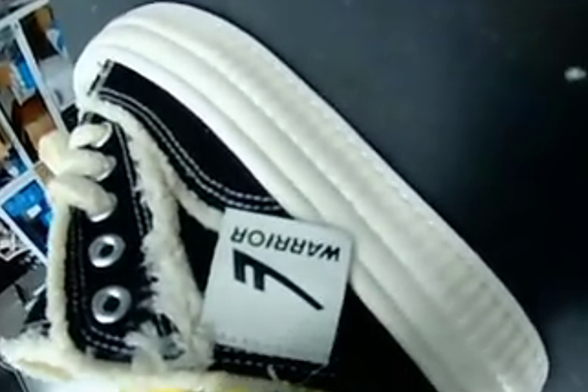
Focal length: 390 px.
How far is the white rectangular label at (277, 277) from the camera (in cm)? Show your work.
Physical size ≈ 3.4 cm
Edges: (263, 354), (289, 221)
Apparent size = √((289 - 263)² + (354 - 221)²) = 136 px
Distance from the camera = focal length × physical size / apparent size = 390 × 3.4 / 136 = 9.8 cm
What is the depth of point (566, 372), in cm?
8.8
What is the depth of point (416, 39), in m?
0.074
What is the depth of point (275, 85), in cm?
11.5
